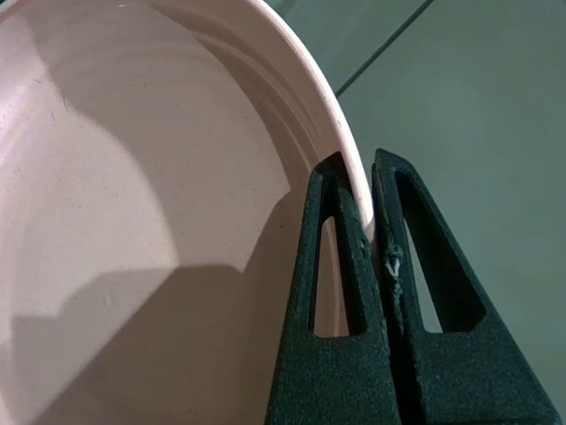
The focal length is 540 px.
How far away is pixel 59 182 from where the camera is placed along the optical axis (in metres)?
0.205

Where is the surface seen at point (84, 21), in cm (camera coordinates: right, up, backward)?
(-6.5, 6.3, -18.0)

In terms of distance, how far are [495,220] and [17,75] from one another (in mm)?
259

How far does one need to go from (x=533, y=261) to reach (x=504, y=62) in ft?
0.388

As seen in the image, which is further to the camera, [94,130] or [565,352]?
[565,352]

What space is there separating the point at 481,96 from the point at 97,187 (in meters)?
0.215

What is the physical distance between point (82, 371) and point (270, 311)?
77mm

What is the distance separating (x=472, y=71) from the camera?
0.300m

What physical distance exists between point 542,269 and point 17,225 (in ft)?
0.893

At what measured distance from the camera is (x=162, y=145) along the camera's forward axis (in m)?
0.189

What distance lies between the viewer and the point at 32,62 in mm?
193

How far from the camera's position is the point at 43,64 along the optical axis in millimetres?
193

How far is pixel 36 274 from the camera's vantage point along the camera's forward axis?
0.206 metres

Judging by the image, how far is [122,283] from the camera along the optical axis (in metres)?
0.197

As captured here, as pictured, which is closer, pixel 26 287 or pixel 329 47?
pixel 26 287

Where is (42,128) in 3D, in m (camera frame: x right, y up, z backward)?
(-0.088, 0.031, -0.205)

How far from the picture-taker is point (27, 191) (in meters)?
0.208

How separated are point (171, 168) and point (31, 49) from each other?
0.062 m

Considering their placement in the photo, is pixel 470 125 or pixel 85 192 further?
pixel 470 125

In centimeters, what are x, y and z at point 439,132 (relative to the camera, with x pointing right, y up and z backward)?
(9.7, 5.0, -32.7)

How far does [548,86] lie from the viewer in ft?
0.894
